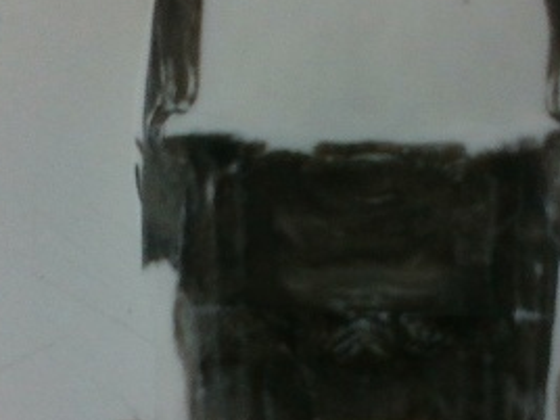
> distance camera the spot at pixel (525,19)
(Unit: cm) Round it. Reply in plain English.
Estimated at 9 cm.
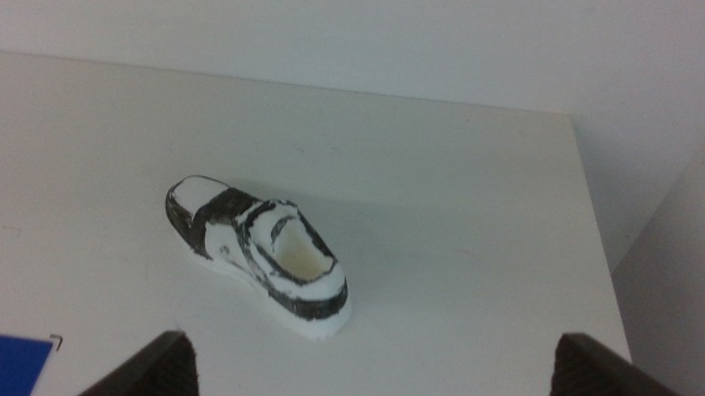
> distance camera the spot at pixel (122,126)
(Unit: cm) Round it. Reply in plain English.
Estimated at 55 cm.
